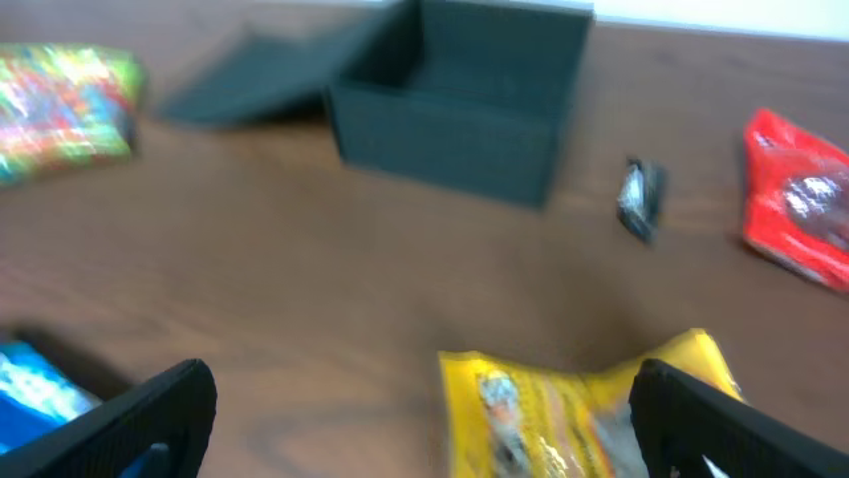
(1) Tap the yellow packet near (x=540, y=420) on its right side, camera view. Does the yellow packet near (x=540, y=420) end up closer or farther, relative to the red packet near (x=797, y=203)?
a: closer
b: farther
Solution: b
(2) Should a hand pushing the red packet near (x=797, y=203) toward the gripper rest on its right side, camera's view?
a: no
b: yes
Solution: b
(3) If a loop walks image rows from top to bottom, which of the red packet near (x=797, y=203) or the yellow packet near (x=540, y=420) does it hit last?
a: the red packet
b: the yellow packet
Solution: b
